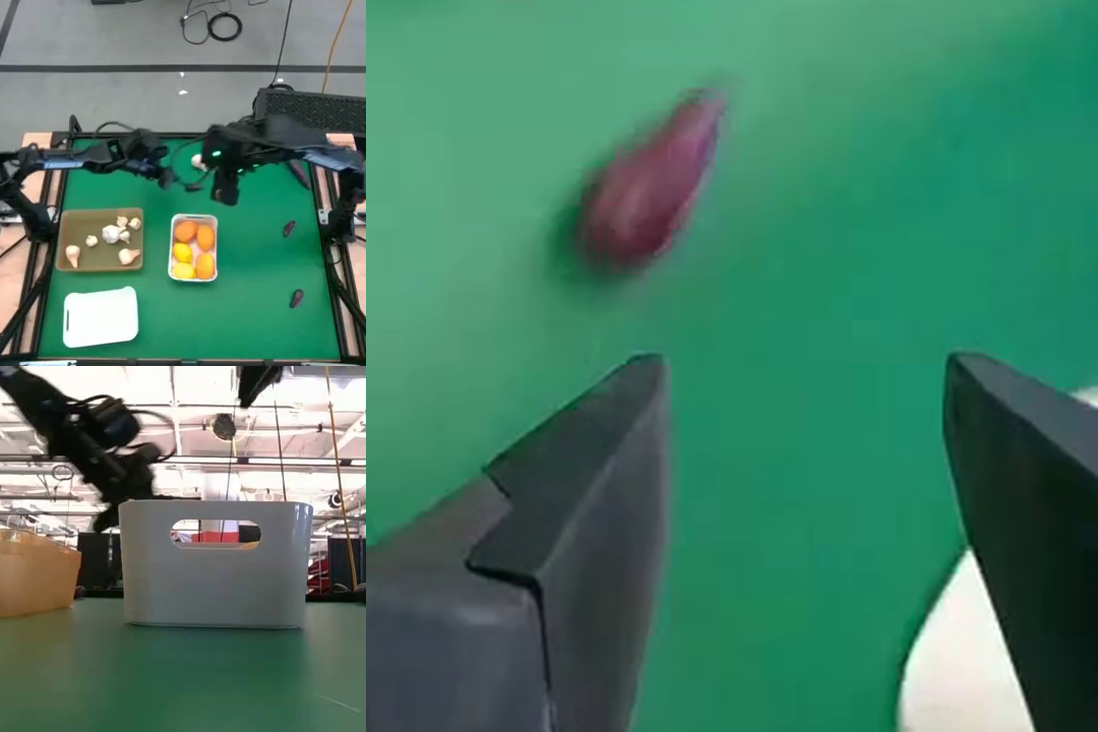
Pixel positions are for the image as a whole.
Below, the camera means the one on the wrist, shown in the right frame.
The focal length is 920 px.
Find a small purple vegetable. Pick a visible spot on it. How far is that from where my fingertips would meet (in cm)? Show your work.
Where the fingertips would meet: at (809, 409), depth ≈ 11.0 cm
Small purple vegetable: at (649, 179), depth ≈ 20.8 cm
Forward = object depth - fingertip depth = 20.8 - 11.0 = 9.8 cm
Right of the fingertips ≈ -2.7 cm
Down from the fingertips ≈ -3.5 cm
Total distance = √(forward² + right² + down²) = √(9.8² + (-2.7)² + (-3.5)²) = 10.8 cm
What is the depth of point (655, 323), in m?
0.223
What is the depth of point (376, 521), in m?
0.182
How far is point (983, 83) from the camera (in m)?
0.303
